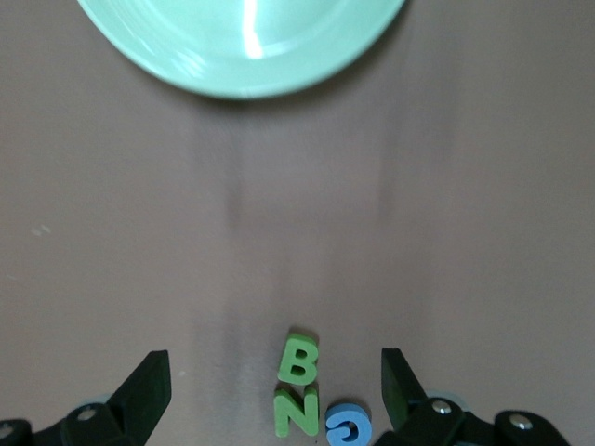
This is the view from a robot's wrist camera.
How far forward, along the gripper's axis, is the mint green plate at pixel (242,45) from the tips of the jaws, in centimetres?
6.6cm.
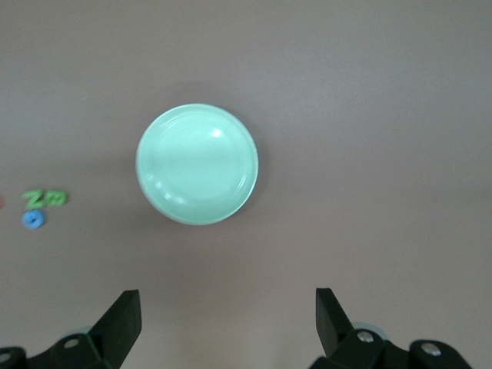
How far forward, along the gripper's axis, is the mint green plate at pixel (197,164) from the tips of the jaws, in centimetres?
35.7cm.
